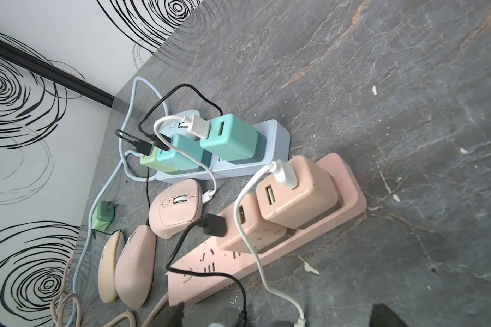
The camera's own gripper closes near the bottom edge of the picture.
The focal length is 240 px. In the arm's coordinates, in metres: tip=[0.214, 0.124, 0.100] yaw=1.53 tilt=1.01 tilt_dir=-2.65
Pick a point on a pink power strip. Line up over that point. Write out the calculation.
Pink power strip: at (189, 289)
Going straight down, the gripper lands at: (366, 299)
Error right in the picture ~ -0.167 m
Error up in the picture ~ 0.001 m
Picture right, in the arm's axes = (cos(yaw), sin(yaw)) = (cos(1.53), sin(1.53)) = (0.041, 0.999)
Picture up, in the arm's axes = (-sin(yaw), cos(yaw)) = (-0.999, 0.041)
Move = error right * picture right + error up * picture up = -0.167 * (0.041, 0.999) + 0.001 * (-0.999, 0.041) = (-0.008, -0.167) m
New position = tip + move = (0.214, 0.124) + (-0.008, -0.167) = (0.206, -0.043) m
Distance to move = sqrt((-0.008)**2 + (-0.167)**2) = 0.167 m
Lined up before moving (within 0.02 m)? 0.167 >= 0.02, so no
